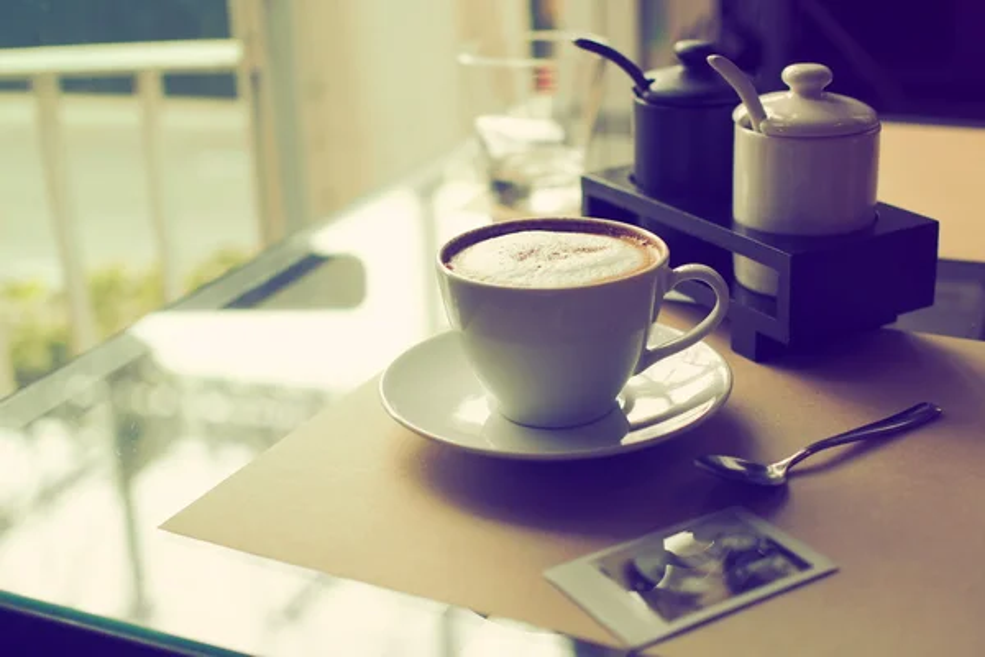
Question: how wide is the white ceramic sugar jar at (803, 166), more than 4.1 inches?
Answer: no

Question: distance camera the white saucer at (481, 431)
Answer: 28.3 inches

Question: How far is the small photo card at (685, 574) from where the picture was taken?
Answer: 25.1 inches

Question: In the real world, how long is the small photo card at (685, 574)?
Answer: 3.8 inches

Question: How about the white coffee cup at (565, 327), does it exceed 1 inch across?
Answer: yes

